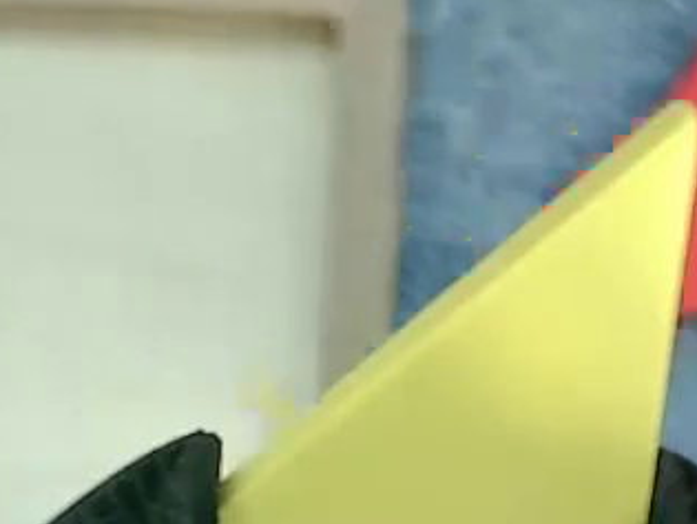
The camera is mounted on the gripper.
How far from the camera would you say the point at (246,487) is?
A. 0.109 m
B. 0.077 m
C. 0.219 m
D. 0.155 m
A.
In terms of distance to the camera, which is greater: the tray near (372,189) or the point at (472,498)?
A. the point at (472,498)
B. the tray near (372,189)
B.
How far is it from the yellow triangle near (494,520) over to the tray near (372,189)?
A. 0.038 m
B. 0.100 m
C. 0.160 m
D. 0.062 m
D.
